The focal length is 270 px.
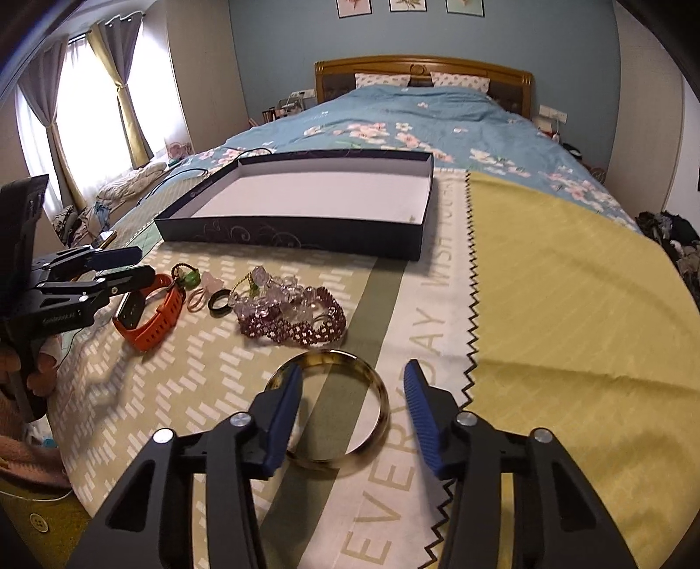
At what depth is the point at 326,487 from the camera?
96 mm

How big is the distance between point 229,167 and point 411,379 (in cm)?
39.6

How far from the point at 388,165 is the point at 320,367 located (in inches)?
10.75

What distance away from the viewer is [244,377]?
0.138 meters

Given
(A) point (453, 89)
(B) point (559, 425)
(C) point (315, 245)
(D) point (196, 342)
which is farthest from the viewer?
(A) point (453, 89)

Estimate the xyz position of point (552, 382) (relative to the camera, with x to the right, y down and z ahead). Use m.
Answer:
(0.110, 0.043, 0.113)

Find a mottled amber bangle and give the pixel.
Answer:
(381,405)

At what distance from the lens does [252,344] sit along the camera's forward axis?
0.154 m

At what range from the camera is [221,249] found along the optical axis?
23.0 centimetres

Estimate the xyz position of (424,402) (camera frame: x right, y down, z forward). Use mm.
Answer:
(26, 35, 89)

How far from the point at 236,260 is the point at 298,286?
8.4cm

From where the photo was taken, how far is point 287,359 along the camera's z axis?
0.145 metres

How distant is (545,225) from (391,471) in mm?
265

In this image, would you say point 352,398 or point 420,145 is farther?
point 420,145

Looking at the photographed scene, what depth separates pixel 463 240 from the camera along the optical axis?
0.206 metres

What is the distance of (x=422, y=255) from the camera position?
0.195m

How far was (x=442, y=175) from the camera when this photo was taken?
11.57 inches

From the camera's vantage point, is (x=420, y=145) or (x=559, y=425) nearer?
(x=559, y=425)

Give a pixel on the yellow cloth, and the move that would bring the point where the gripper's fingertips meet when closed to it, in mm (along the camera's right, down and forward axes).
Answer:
[568, 285], offset (169, -51, 30)
